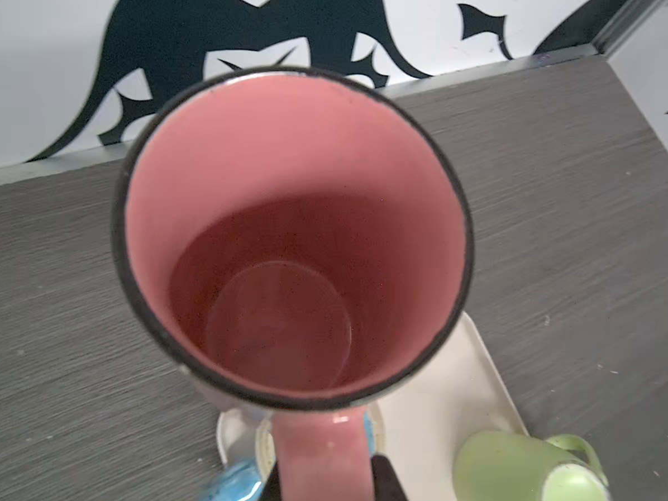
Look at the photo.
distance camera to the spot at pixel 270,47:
40.7 centimeters.
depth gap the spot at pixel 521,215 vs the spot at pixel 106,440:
16.8 centimeters.
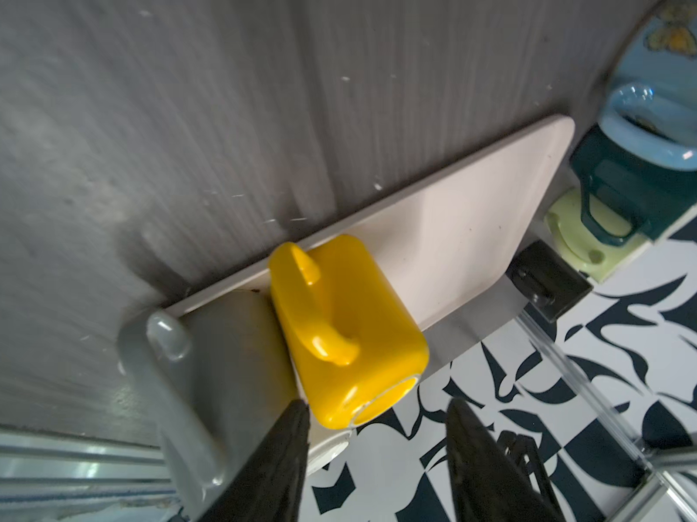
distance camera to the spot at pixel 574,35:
18.2 centimeters.
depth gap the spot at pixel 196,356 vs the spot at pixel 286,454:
9.4 centimeters.
